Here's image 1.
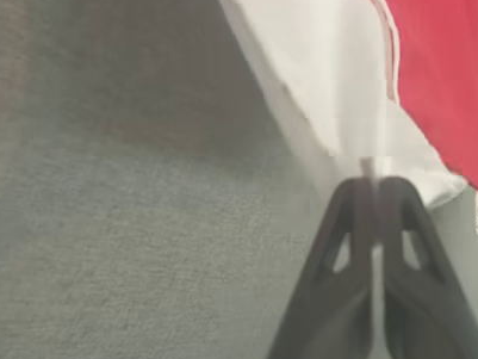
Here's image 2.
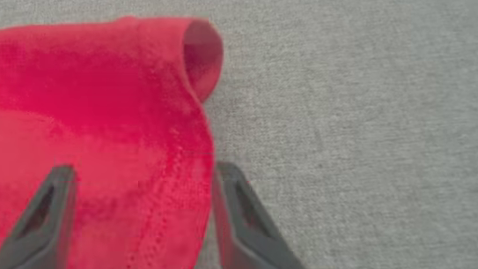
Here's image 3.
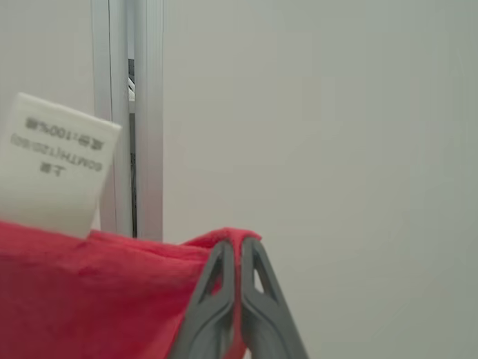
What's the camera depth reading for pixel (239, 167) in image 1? 24.0cm
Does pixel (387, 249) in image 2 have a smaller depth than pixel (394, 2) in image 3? yes
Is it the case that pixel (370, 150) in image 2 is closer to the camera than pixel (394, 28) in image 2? yes
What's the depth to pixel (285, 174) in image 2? 15.8cm
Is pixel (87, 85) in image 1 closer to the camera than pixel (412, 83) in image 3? yes
